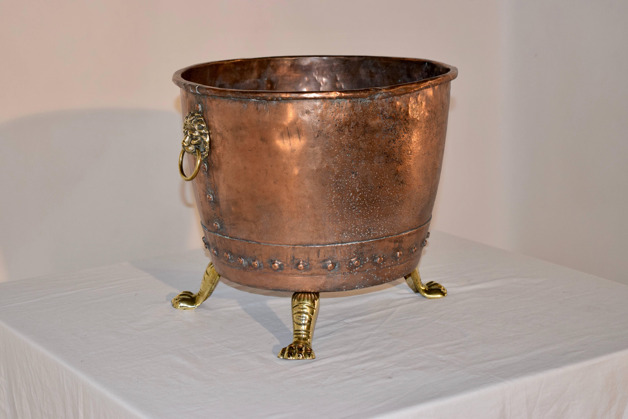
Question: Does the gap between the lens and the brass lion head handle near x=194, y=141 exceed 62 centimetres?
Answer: Yes.

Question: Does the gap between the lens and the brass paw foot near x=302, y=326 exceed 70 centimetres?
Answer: Yes.

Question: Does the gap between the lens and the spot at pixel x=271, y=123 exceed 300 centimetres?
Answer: No.

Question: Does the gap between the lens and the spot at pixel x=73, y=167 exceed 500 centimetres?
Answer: No.

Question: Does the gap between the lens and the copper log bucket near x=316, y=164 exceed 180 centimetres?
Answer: No.

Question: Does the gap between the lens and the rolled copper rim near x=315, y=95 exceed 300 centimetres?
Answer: No.

